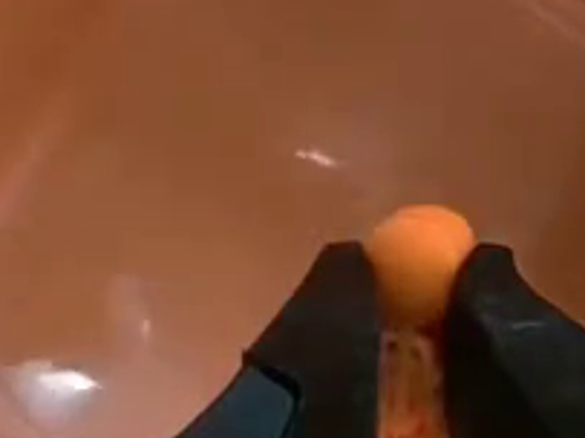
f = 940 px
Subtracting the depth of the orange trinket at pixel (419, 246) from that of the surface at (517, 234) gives eight centimetres.
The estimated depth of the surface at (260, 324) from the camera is eighteen centimetres.
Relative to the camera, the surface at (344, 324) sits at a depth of eight centimetres.
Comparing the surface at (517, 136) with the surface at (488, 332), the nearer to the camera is the surface at (488, 332).
